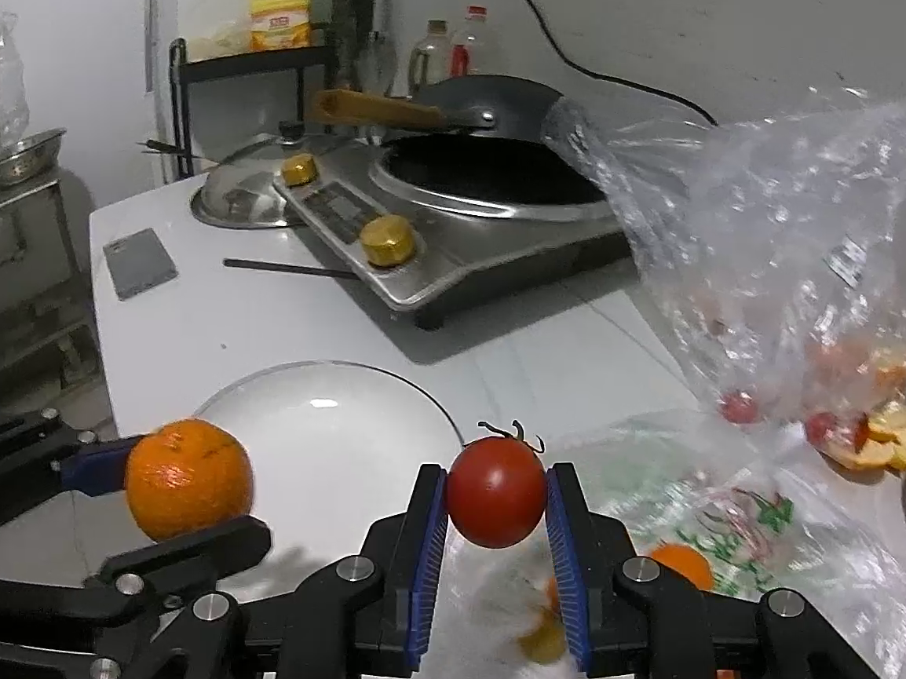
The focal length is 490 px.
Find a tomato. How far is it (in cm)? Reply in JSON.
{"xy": [495, 487], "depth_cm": 11.0}
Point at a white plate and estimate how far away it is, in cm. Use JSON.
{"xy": [337, 440], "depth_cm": 29.0}
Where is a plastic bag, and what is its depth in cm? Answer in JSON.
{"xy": [757, 231], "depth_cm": 30.1}
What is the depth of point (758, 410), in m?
0.32
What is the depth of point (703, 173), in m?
0.30
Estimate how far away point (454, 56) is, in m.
0.68
